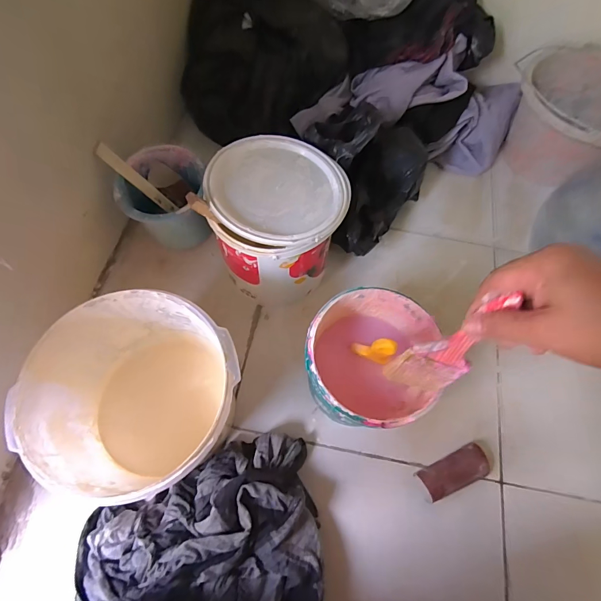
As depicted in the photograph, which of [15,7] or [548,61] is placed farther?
[548,61]

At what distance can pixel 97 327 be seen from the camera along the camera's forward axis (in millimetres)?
431

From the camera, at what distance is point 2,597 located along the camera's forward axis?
441mm

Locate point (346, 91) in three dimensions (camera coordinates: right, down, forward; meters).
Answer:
(0.083, -0.375, 0.648)

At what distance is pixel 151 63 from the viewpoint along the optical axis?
1.882ft

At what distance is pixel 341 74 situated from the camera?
0.65m

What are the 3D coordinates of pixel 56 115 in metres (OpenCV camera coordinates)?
(-0.299, -0.227, 0.444)

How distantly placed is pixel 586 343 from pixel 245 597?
0.43 metres

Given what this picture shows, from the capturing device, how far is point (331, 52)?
0.61 meters

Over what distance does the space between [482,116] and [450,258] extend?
29.3 centimetres

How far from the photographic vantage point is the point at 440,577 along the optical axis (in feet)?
1.51

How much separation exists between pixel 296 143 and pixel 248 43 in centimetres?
27.3

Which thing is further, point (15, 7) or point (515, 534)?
point (515, 534)

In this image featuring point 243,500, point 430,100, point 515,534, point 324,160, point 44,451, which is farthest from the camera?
point 430,100

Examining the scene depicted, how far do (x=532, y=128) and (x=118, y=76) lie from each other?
2.320 ft

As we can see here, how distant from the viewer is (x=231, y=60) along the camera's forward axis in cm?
60.3

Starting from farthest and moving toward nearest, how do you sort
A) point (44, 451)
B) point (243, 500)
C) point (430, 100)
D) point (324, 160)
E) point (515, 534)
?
1. point (430, 100)
2. point (515, 534)
3. point (324, 160)
4. point (243, 500)
5. point (44, 451)

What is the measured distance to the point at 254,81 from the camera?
61.5cm

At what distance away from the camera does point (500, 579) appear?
461mm

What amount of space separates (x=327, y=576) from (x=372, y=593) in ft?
0.19

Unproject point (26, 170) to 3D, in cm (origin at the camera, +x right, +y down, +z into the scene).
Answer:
(-31.3, -14.9, 41.3)

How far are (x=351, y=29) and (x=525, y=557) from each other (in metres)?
0.88
